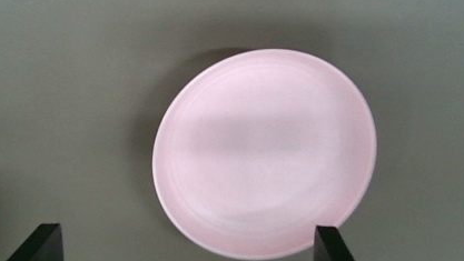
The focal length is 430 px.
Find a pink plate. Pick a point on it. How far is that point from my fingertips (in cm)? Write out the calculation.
Where the fingertips would meet: at (187, 252), depth ≈ 16.4 cm
Pink plate: at (267, 142), depth ≈ 40.1 cm
Forward = object depth - fingertip depth = 40.1 - 16.4 = 23.7 cm
Right of the fingertips ≈ 5.9 cm
Down from the fingertips ≈ -1.3 cm
Total distance = √(forward² + right² + down²) = √(23.7² + 5.9² + (-1.3)²) = 24.5 cm
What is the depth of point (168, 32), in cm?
36.6
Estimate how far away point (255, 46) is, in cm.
38.1
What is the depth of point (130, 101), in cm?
37.5
